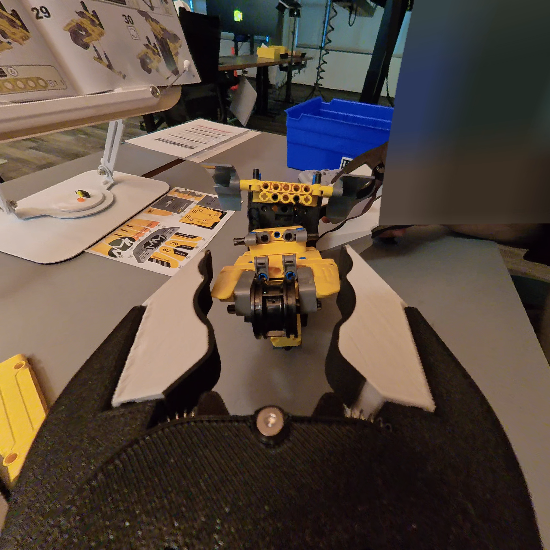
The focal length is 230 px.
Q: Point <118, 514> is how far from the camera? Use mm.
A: 40 mm.
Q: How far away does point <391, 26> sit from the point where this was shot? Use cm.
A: 117.3 cm.
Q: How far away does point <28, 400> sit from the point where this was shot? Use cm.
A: 16.2 cm.
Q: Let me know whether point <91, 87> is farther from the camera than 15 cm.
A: Yep.
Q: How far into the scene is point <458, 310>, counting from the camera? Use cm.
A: 25.6 cm.
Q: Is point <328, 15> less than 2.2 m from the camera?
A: Nope.
